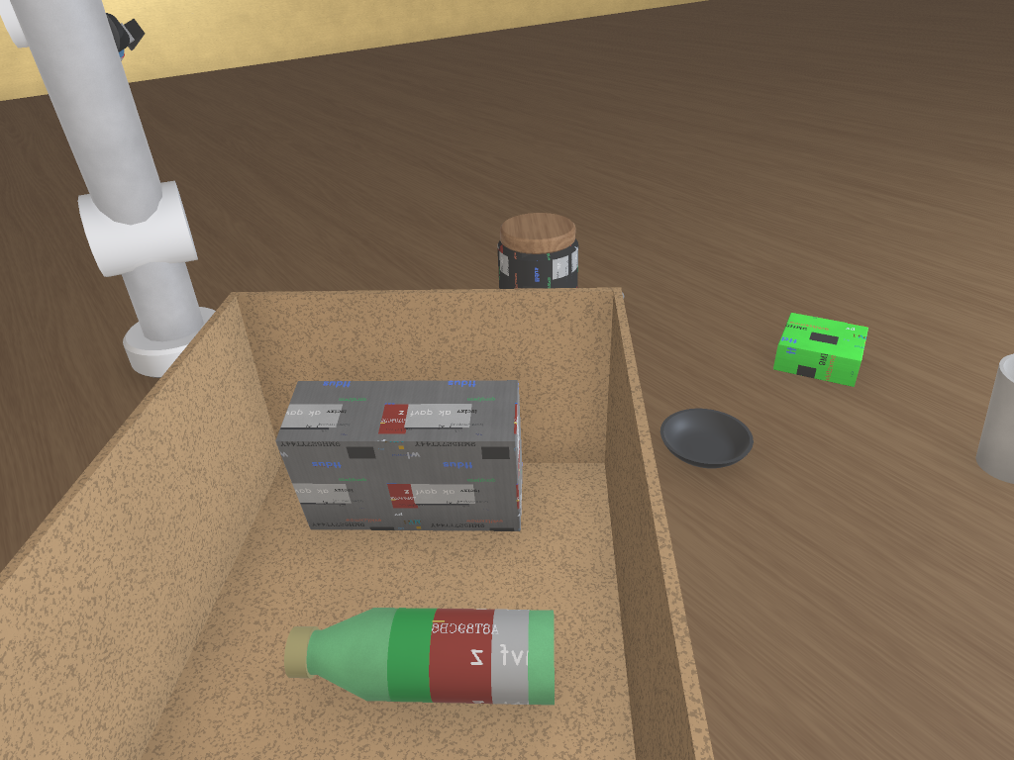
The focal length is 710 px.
Judging by eye, the box at pixel (405, 454) is 49.8 cm from the camera.
Of the bottle at pixel (433, 655) and the point at (579, 383), the camera is closer to the bottle at pixel (433, 655).
The range from the camera to the bowl at pixel (706, 437) is 64.2 cm.
Going straight from the box at pixel (405, 454) to the bowl at pixel (706, 437) covers 29.0 cm.
